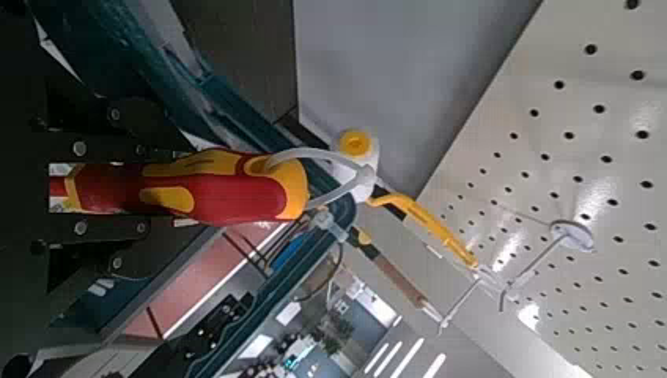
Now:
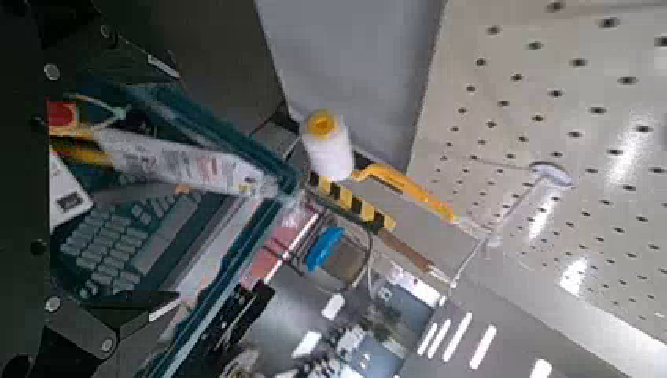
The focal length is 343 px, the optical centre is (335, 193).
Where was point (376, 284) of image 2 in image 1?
[335, 296]
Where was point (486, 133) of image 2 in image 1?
[517, 182]
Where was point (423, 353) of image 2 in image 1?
[369, 371]
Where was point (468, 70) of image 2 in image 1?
[517, 117]
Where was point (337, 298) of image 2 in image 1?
[294, 305]
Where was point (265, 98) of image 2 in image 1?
[278, 99]
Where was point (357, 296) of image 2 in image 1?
[314, 306]
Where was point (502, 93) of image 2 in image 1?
[548, 147]
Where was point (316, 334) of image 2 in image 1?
[267, 338]
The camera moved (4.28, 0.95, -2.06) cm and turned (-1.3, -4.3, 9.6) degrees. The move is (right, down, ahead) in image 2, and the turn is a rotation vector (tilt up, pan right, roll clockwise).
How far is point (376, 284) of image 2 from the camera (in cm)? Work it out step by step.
Match in image 1: (335, 296)
Lens distortion: small
Corrected for the turn = (335, 296) rotated by (1.3, 4.3, -9.6) degrees = (377, 284)
Shift in x = 377 - 376 = 1 px, too small to triangulate
Depth ≈ 389.1 cm
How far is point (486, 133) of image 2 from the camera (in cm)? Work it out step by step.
Match in image 1: (517, 182)
Lens distortion: small
Corrected for the turn = (517, 182) rotated by (1.3, 4.3, -9.6) degrees = (546, 140)
Shift in x = 546 - 486 = 60 px
Pixels from centre = 546 - 335 = 211 px
Depth = (focal length × move right - pixels from centre × move ahead) / shift = (343 × 4.28 - 211 × (-2.06)) / 60 = (1468.04 - (-434.66)) / 60 = 1902.7 / 60 = 31.7 cm
